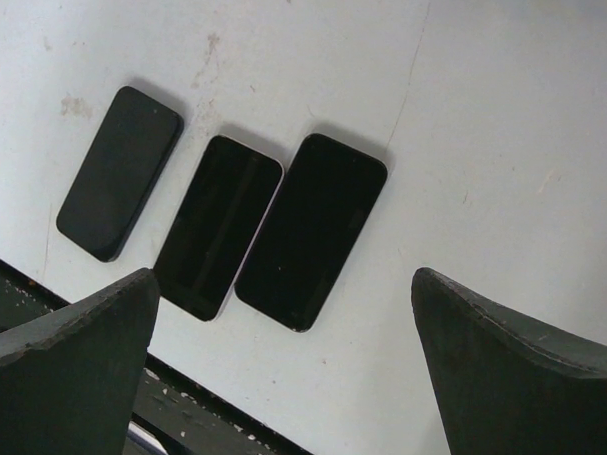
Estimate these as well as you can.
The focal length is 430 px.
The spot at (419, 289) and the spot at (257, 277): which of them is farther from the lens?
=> The spot at (257, 277)
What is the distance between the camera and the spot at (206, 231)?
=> Around 0.354 metres
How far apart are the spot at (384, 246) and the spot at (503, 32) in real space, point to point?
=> Around 0.179 metres
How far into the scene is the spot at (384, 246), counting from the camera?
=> Around 0.333 metres
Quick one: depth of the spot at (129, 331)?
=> Around 0.120 metres
